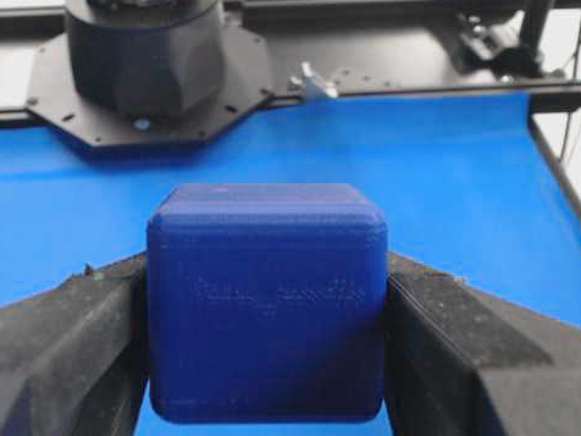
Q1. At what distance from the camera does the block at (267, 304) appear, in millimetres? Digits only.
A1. 136

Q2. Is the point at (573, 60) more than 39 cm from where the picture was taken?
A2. Yes

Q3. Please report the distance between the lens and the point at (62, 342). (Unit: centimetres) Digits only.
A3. 10.8

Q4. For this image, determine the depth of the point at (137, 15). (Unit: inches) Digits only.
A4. 22.1

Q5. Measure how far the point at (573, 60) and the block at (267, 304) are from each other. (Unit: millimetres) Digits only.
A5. 662

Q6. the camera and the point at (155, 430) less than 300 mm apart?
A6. No

